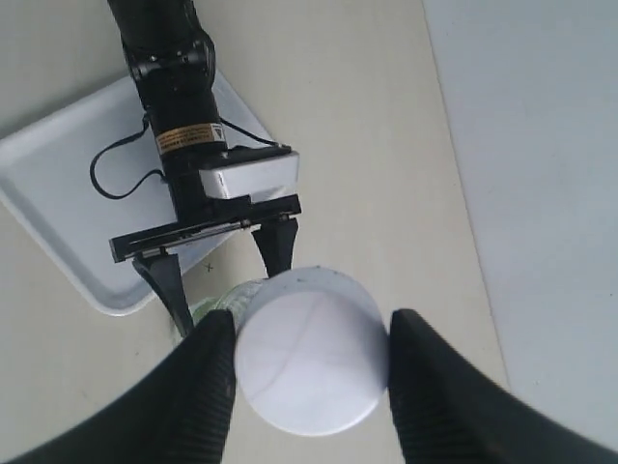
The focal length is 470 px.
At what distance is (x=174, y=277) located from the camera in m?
0.328

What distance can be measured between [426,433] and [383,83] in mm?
645

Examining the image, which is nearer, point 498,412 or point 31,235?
point 498,412

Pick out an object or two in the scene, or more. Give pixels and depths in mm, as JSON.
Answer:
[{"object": "white bottle cap", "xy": [312, 349], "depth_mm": 102}, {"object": "tray", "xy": [59, 193], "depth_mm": 450}]

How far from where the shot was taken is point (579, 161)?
523 millimetres

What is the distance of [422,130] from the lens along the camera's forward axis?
67.7 centimetres

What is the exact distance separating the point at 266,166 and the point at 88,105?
280 millimetres

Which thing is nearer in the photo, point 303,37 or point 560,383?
point 560,383

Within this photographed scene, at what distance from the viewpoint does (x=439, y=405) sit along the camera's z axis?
8.1cm

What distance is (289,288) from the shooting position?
0.364 ft

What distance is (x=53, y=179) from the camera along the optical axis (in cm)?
45.1

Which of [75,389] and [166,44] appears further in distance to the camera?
[75,389]

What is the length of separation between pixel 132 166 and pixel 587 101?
0.482 m

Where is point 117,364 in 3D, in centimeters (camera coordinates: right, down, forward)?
(-17.2, 13.6, 43.4)

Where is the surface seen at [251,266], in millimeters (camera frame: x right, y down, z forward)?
(-61, 57, 514)

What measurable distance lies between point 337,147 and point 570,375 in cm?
37.6

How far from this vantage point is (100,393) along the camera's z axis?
1.386ft

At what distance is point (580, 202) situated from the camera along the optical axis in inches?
20.62
